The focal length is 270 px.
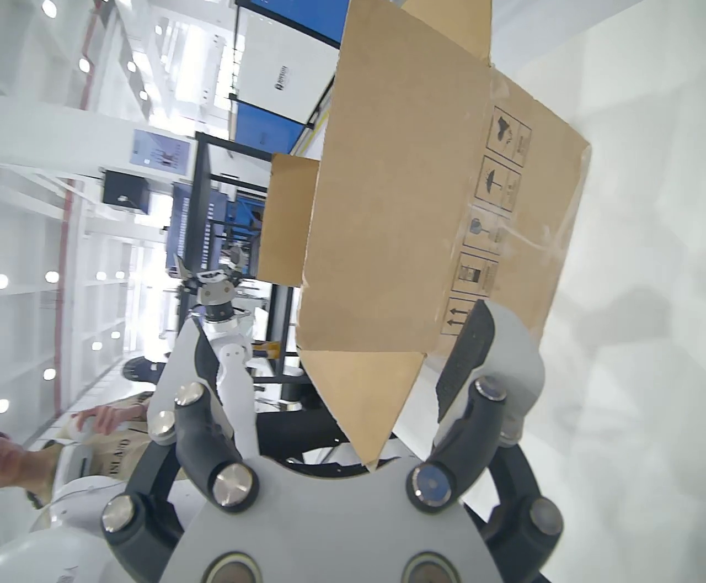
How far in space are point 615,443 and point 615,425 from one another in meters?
0.016

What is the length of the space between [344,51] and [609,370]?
0.336 metres

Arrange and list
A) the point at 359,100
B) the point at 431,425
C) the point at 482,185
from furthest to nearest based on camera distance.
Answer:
the point at 431,425 > the point at 482,185 > the point at 359,100

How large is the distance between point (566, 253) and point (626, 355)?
112 mm

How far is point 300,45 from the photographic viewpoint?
236.7cm

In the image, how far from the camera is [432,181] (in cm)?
19.2

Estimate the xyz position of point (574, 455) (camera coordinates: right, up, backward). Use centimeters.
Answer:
(22.7, -16.0, -24.9)

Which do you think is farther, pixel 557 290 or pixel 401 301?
pixel 557 290

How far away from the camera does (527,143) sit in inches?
8.65

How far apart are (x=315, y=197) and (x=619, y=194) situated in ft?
0.950

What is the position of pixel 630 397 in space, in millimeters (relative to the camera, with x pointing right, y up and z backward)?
(250, -91, -215)

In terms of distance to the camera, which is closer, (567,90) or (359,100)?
(359,100)

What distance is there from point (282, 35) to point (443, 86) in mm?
3141

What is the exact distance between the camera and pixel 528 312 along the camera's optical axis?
275mm

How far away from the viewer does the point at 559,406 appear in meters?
0.268

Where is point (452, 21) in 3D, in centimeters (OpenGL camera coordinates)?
(9.4, 24.2, -21.3)

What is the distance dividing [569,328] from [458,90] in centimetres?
25.2

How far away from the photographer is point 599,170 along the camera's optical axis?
247mm

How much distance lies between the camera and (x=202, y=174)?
81.2 centimetres

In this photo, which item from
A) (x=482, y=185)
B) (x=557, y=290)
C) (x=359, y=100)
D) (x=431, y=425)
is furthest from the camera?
(x=431, y=425)

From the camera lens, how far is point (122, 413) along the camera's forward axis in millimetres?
655

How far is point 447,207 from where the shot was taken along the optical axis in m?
0.203

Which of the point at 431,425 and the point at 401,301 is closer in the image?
the point at 401,301
